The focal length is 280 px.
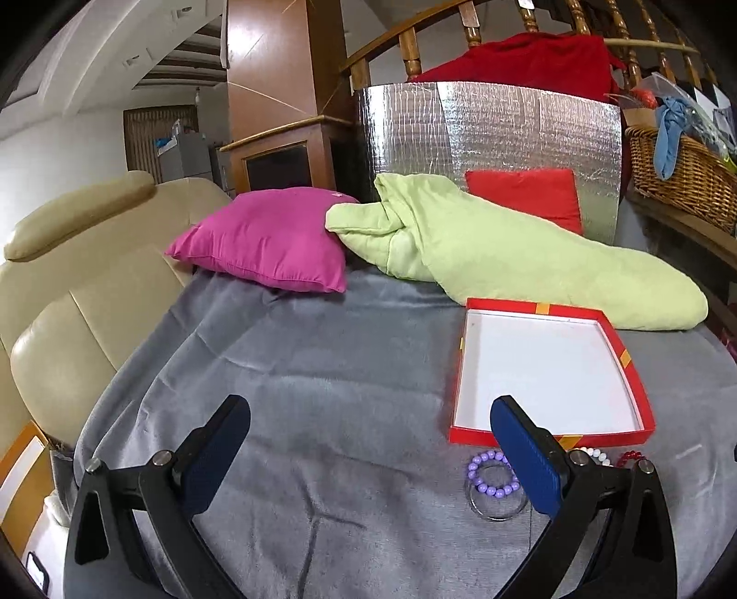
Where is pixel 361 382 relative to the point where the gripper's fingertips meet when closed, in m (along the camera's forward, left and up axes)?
(0.250, 0.008, -0.055)

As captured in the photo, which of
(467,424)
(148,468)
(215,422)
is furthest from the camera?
(467,424)

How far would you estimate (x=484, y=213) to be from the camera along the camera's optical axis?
0.46 m

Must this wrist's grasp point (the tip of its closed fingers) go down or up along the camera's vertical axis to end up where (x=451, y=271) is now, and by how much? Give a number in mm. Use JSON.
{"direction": "up", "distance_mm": 110}

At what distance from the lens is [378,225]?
49.6cm

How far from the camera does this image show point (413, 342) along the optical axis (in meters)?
0.44

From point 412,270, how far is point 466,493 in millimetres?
378

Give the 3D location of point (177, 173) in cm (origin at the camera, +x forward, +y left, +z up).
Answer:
(286.4, 262.5, 195.9)

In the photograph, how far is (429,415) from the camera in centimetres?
32.3

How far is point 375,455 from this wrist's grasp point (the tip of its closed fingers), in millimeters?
195

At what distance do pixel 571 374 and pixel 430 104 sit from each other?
3.027 feet

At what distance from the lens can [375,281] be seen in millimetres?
566

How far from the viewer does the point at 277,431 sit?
0.33 m

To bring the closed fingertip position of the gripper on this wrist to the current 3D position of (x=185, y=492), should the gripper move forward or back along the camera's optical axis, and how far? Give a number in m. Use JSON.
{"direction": "back", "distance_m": 0.075}

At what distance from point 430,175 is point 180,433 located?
2.161ft

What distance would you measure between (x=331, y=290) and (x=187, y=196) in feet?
2.05

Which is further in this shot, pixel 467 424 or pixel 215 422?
pixel 467 424

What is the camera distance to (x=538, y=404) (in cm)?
30.0

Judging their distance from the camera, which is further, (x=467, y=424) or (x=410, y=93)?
(x=410, y=93)

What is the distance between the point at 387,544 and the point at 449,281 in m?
0.40

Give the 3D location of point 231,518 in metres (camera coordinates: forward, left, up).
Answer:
(0.223, 0.149, -0.220)

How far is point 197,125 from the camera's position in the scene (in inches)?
123.52

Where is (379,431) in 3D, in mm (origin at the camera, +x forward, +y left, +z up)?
(312, -14, -135)

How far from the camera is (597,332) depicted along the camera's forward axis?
1.232 ft

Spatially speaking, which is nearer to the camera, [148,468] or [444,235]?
[148,468]

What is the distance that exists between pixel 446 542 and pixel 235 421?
22.9cm

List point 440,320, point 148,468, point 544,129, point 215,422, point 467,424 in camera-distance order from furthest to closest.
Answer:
point 544,129 → point 440,320 → point 467,424 → point 215,422 → point 148,468
